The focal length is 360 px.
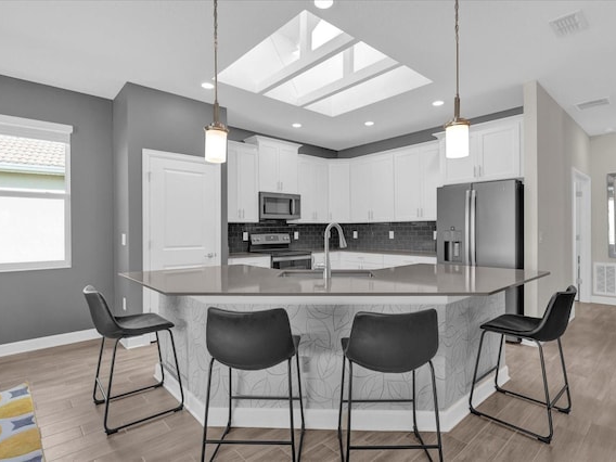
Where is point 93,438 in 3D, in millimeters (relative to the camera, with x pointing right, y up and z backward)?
(-1251, -1214, -2131)

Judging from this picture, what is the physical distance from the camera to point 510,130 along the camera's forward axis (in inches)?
156

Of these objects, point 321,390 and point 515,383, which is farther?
point 515,383

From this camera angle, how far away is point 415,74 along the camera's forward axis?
3740 mm

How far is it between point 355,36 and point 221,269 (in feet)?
6.87

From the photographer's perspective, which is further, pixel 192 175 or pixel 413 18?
pixel 192 175

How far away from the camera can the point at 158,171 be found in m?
3.87

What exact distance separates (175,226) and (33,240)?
4.59 feet

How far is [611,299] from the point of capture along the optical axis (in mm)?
5585

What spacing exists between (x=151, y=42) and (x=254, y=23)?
0.90 metres

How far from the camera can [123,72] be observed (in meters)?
3.45

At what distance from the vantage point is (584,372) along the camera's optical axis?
3.02m

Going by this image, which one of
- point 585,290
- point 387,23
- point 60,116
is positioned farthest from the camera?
point 585,290

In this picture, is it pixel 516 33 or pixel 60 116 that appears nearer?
pixel 516 33

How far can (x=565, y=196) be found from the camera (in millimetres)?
4496

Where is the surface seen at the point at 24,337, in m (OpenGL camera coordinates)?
(-2.83, -1.07, -3.66)

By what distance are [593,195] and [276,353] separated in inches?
249

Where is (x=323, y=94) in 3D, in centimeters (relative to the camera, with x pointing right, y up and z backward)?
(17, 147, -389)

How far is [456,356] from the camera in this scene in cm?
224

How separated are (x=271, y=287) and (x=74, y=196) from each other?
10.2 feet

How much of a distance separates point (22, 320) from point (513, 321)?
14.5 ft

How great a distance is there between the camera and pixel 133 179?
373 cm

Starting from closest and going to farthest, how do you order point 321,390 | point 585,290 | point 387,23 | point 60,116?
point 321,390 → point 387,23 → point 60,116 → point 585,290
